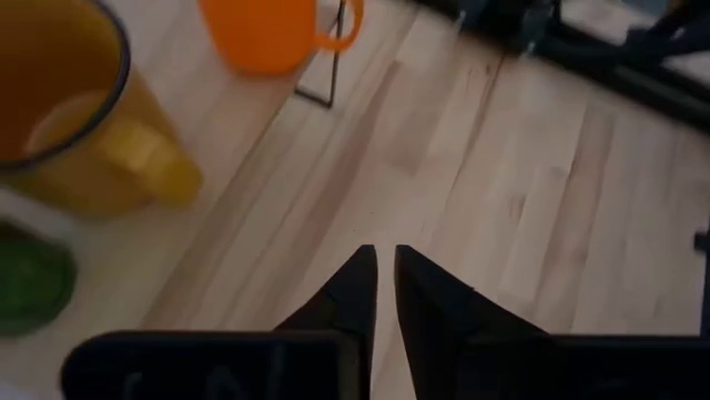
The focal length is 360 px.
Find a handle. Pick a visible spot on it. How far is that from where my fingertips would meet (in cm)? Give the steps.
Where the fingertips would meet: at (390, 266), depth ≈ 11.0 cm
Handle: at (134, 146), depth ≈ 17.6 cm
Ahead = object depth − fingertip depth = 17.6 − 11.0 = 6.6 cm
Right of the fingertips ≈ -12.0 cm
Down from the fingertips ≈ -4.8 cm
Total distance = √(ahead² + right² + down²) = √(6.6² + (-12.0)² + (-4.8)²) = 14.5 cm
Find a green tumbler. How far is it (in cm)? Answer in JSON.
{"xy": [38, 268], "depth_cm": 19.6}
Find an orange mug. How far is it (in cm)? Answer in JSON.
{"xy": [267, 38], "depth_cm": 25.3}
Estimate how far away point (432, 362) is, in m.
0.073
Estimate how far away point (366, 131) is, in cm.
45.9
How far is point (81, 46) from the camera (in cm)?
21.1
